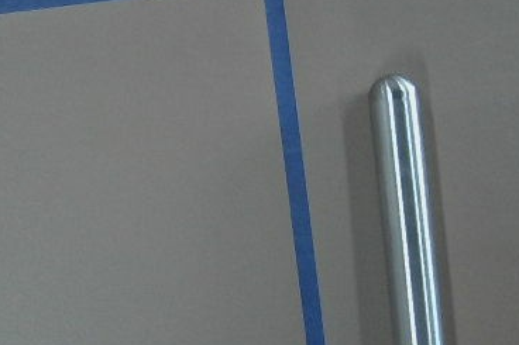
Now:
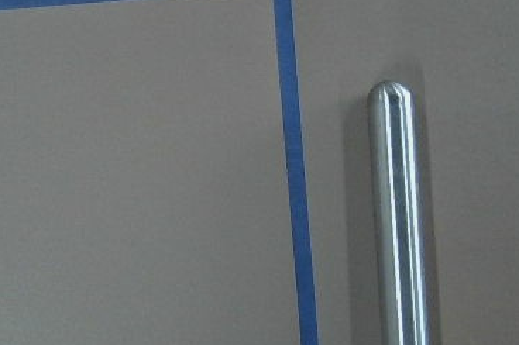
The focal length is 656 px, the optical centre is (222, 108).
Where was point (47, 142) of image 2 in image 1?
[27, 158]
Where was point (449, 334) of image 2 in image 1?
[465, 342]
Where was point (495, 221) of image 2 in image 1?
[510, 220]
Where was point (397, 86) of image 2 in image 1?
[399, 80]
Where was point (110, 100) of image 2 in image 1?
[93, 109]
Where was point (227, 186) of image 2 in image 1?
[223, 195]
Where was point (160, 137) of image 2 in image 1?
[148, 146]
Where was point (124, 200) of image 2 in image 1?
[113, 216]
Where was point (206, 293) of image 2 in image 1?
[205, 311]
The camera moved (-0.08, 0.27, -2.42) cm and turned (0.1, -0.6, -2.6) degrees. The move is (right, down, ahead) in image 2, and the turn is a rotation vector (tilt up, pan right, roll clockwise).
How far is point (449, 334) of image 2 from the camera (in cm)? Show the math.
Match in image 1: (465, 342)
Lens distortion: small
Without the rotation = (465, 342) rotated by (-0.1, 0.6, 2.6) degrees = (462, 355)
Disparity in y = 355 - 334 = 21 px
Pixels from centre = 355 - 108 = 247 px
Depth = (focal length × move down - pixels from centre × move ahead) / disparity = (656 × 0.27 - 247 × (-2.42)) / 21 = (177.12 - (-597.74)) / 21 = 774.86 / 21 = 36.9 cm
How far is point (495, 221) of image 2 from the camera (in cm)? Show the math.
Match in image 1: (510, 220)
Lens distortion: small
Without the rotation = (510, 220) rotated by (-0.1, 0.6, 2.6) degrees = (513, 235)
Disparity in x = 513 - 495 = 18 px
Pixels from centre = 513 - 222 = 291 px
Depth = (focal length × move right - pixels from centre × move ahead) / disparity = (656 × (-0.08) - 291 × (-2.42)) / 18 = (-52.48 - (-704.22)) / 18 = 651.74 / 18 = 36.2 cm
